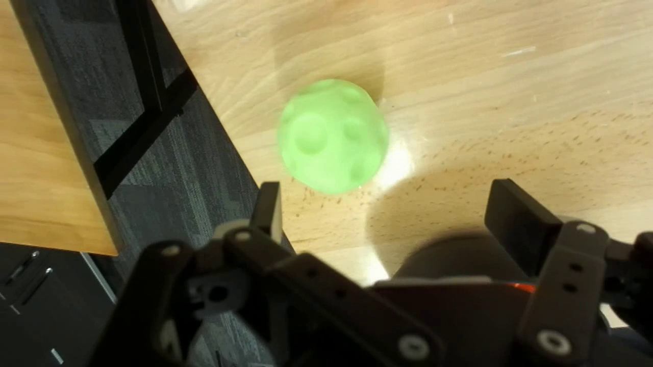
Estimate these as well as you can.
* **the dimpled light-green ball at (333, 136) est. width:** 6.1 centimeters
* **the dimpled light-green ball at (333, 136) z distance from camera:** 19.2 centimeters
